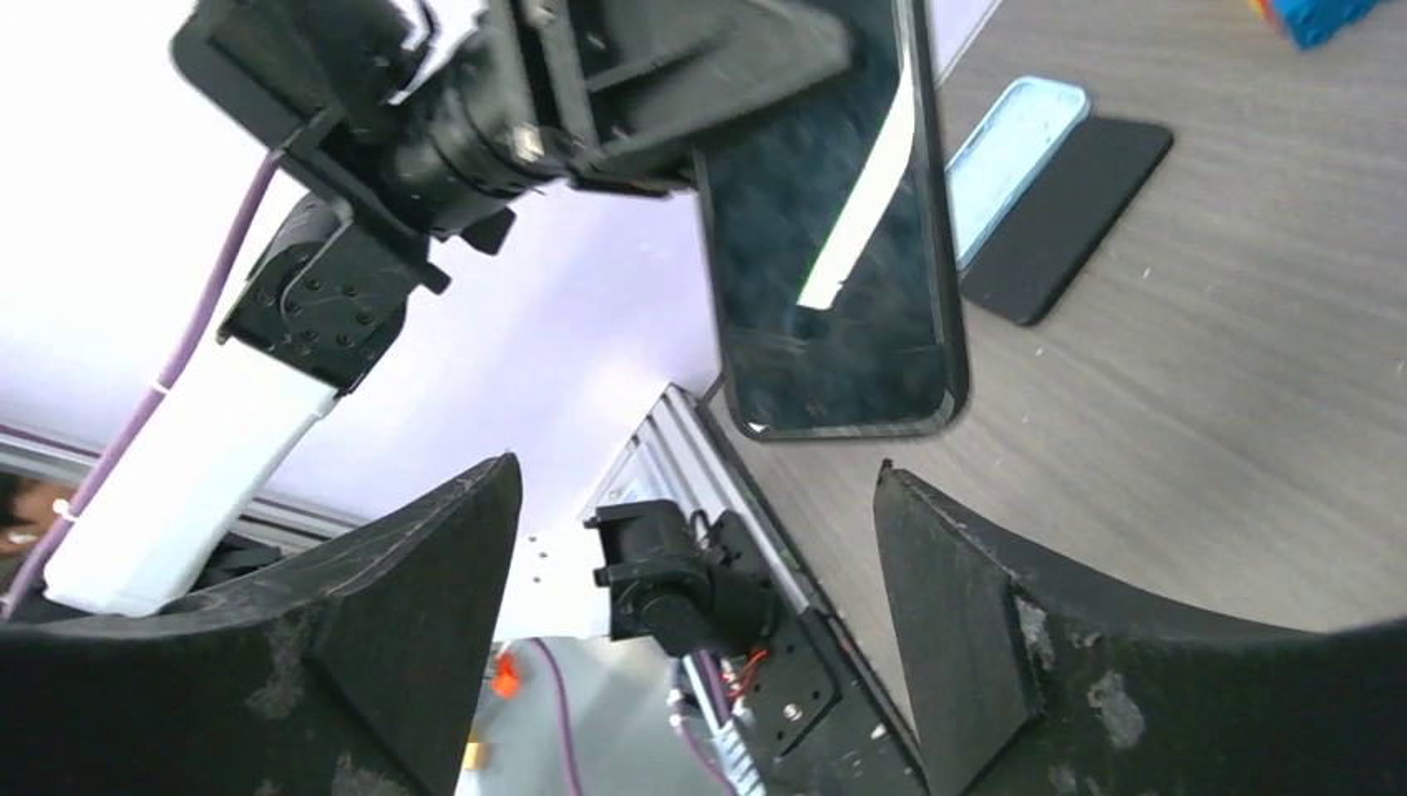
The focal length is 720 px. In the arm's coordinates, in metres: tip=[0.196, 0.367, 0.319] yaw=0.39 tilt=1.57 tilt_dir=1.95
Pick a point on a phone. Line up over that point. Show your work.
Phone: pixel (823, 194)
Where the gripper would land: (1238, 739)
Offset right in the picture ≈ 0.030 m (measured in the arm's xy plane; from this camera angle, the point appears left of the landing spot)
Offset up in the picture ≈ 0.087 m
Picture right, in the arm's axes = (cos(yaw), sin(yaw)) = (cos(0.39), sin(0.39)) = (0.925, 0.380)
Picture up, in the arm's axes = (-sin(yaw), cos(yaw)) = (-0.380, 0.925)
Move = offset right × picture right + offset up × picture up = 0.030 × (0.925, 0.380) + 0.087 × (-0.380, 0.925) = (-0.005, 0.092) m
Target = tip + move = (0.196, 0.367) + (-0.005, 0.092) = (0.191, 0.459) m
Distance to move = √((-0.005)² + 0.092²) = 0.092 m
Lined up before moving (within 0.02 m)? 0.092 ≥ 0.02, so no
